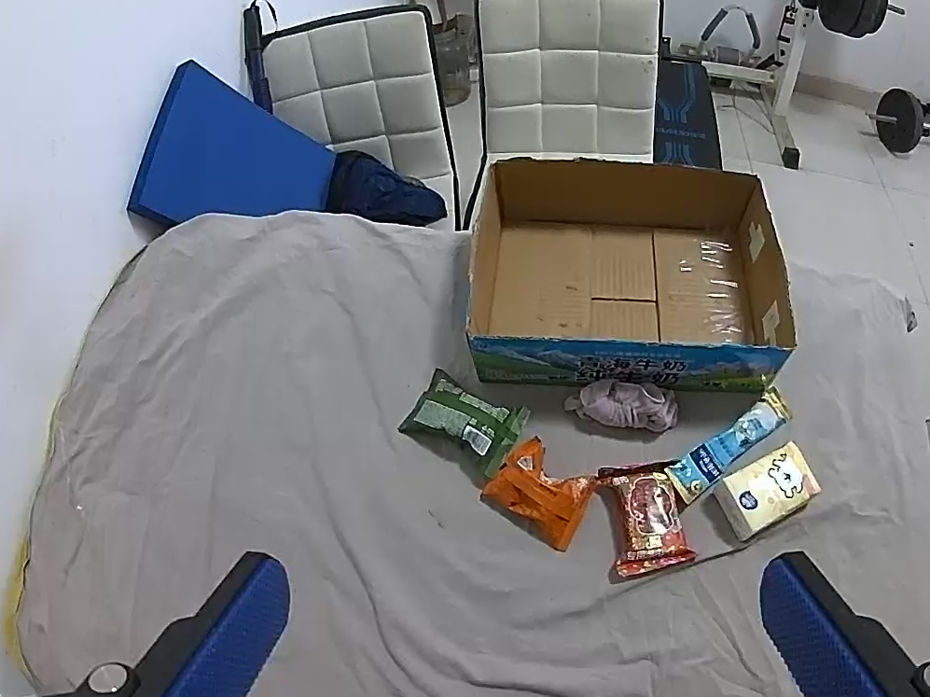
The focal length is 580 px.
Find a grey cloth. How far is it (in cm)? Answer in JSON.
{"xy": [297, 406], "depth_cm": 62.1}
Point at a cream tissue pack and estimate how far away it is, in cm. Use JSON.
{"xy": [767, 489], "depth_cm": 51.4}
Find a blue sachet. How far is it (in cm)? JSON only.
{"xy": [734, 443], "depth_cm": 56.7}
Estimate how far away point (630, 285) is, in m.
0.68
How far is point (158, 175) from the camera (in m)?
0.73
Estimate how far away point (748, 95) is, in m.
2.07
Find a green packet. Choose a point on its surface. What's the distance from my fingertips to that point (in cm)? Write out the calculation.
Where the fingertips would meet: at (522, 533), depth ≈ 13.1 cm
Green packet: at (461, 421), depth ≈ 56.8 cm
Ahead = object depth - fingertip depth = 56.8 - 13.1 = 43.7 cm
Right of the fingertips ≈ -6.1 cm
Down from the fingertips ≈ 0.2 cm
Straight-line distance = √(ahead² + right² + down²) = √(43.7² + (-6.1)² + 0.2²) = 44.1 cm
